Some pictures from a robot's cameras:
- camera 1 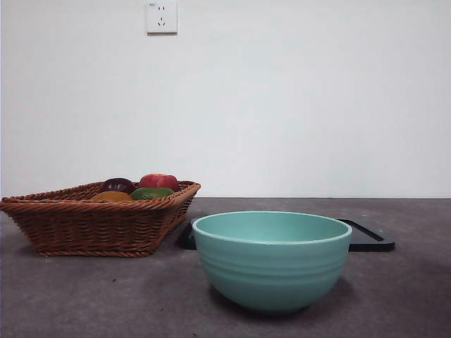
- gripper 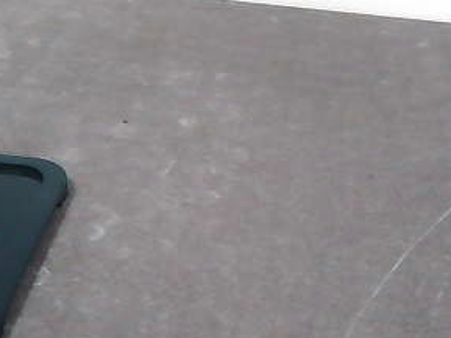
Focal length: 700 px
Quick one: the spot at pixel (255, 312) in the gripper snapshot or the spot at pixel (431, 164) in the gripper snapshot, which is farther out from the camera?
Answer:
The spot at pixel (431, 164) in the gripper snapshot lies farther out.
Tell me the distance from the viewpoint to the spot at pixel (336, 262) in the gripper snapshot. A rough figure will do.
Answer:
It's roughly 0.35 m from the lens.
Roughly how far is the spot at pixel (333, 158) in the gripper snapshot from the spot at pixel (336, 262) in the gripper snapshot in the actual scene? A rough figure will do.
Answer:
Around 0.11 m.
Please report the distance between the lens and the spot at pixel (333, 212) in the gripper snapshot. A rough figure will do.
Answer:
Depth: 0.39 m.
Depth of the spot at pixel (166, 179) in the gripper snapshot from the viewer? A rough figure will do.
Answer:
I'd say 0.40 m.
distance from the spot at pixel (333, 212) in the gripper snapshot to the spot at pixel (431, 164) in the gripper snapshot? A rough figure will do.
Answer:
Just about 0.10 m.
